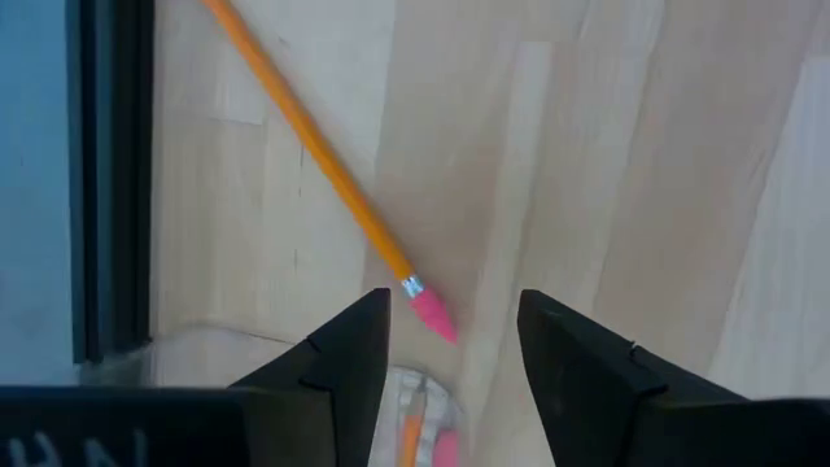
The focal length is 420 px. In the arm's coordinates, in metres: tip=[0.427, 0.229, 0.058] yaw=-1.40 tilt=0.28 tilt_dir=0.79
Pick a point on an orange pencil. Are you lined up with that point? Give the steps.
Orange pencil: at (326, 156)
Where the gripper would land: (470, 268)
Offset right in the image ≈ -0.056 m
Offset up in the image ≈ 0.044 m
Image right, in the arm's axes = (cos(yaw), sin(yaw)) = (cos(-1.40), sin(-1.40)) = (0.170, -0.985)
Image up, in the arm's axes = (-sin(yaw), cos(yaw)) = (0.985, 0.170)
Move = offset right × image right + offset up × image up = -0.056 × (0.170, -0.985) + 0.044 × (0.985, 0.170) = (0.034, 0.063) m
Goal = tip + move = (0.427, 0.229) + (0.034, 0.063) = (0.461, 0.292) m
Length of the move = √(0.034² + 0.063²) = 0.072 m
Lined up (within 0.02 m)? 0.072 ≥ 0.02, so no
